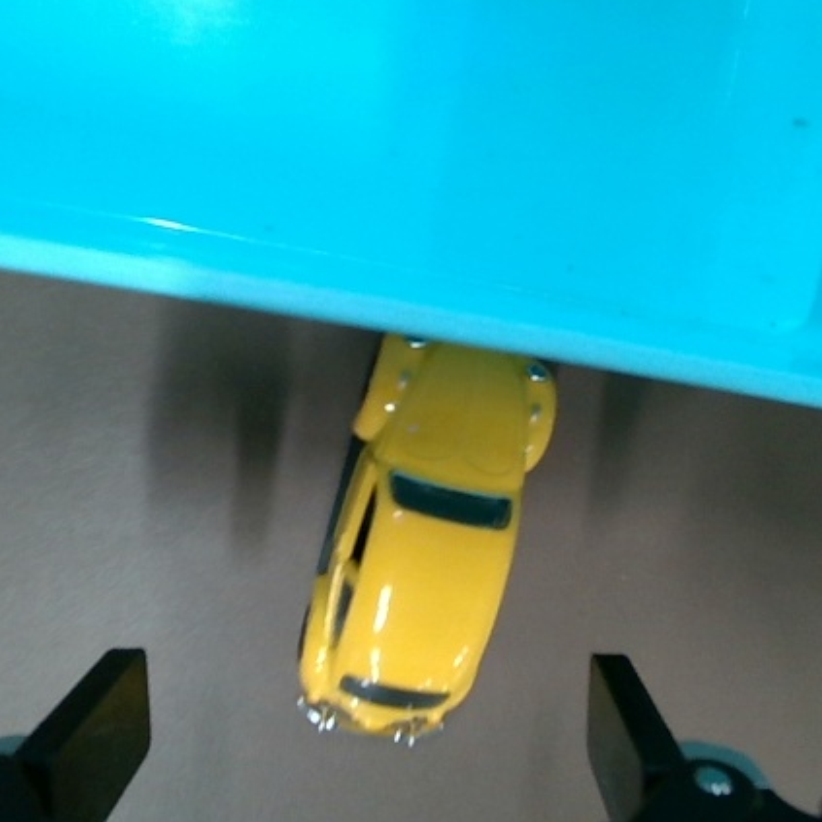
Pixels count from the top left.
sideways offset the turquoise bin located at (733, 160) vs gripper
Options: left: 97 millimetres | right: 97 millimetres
right: 97 millimetres
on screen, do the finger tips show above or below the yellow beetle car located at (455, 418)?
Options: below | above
below
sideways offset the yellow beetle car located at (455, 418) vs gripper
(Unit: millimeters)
right: 18 millimetres
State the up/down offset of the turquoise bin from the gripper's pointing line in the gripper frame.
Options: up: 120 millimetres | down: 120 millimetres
up: 120 millimetres
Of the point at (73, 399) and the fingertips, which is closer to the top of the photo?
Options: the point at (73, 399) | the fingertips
the point at (73, 399)
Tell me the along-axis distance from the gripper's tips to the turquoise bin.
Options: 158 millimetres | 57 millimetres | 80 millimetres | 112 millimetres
57 millimetres
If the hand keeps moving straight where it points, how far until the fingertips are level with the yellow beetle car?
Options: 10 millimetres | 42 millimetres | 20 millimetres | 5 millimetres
20 millimetres
